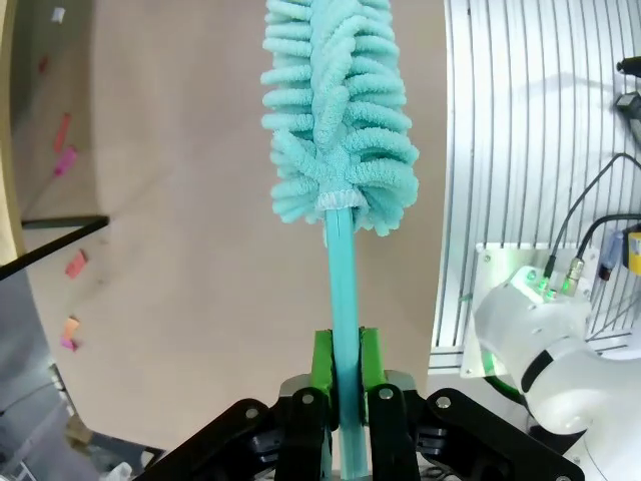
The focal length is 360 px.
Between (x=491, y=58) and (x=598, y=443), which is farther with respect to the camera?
(x=491, y=58)

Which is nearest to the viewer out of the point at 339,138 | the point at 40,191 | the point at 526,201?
the point at 339,138

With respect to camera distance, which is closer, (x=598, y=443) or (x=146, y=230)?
(x=598, y=443)

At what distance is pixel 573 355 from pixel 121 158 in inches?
22.69

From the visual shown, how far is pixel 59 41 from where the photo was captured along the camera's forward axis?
33.0 centimetres

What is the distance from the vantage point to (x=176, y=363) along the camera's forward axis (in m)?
0.455

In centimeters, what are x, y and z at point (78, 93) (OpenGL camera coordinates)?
(-30.4, 19.0, -35.2)

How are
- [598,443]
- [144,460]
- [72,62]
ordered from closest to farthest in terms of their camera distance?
[598,443]
[72,62]
[144,460]

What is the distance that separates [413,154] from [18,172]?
1.799ft

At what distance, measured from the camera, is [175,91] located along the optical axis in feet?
1.145

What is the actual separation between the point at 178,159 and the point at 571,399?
1.649 ft

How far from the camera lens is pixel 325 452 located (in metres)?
0.084

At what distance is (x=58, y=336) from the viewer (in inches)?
18.30

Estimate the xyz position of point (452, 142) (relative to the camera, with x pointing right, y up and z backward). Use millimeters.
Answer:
(185, 148, -483)

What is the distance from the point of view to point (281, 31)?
0.124 metres

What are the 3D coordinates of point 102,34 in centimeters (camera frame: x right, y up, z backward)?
(-26.6, 25.6, -32.8)

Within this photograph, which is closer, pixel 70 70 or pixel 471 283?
pixel 70 70

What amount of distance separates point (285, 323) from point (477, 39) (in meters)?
0.472

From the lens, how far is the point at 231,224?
391 mm

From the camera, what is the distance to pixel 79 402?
508mm

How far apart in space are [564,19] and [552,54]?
0.250 feet

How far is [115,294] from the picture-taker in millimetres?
429

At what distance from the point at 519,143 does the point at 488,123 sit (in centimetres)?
5.9
